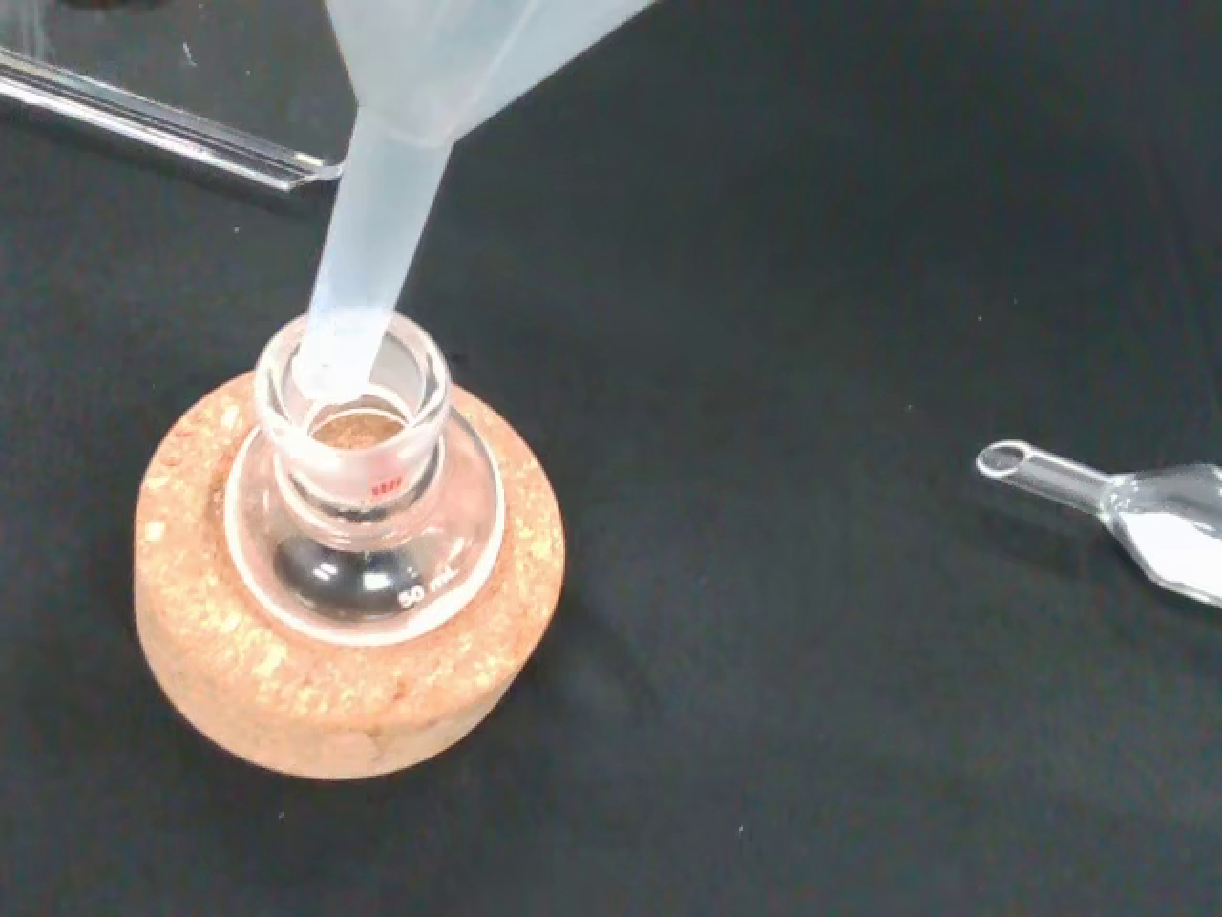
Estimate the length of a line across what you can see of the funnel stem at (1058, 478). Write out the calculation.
Physical span ~ 3.5 cm
Edges: (982, 451), (1104, 495)
Span in pixels = sqrt((1104 - 982)**2 + (495 - 451)**2) = 130 px
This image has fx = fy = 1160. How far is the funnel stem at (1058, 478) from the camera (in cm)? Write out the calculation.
Distance = focal length * physical span / span in pixels = 1160 * 3.5 / 130 = 31.2 cm
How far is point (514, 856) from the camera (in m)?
0.22
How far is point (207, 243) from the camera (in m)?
0.28
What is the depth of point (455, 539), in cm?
20.9
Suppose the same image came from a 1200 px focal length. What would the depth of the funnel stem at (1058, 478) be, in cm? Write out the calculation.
Distance = focal length * physical span / span in pixels = 1200 * 3.5 / 130 = 32.3 cm
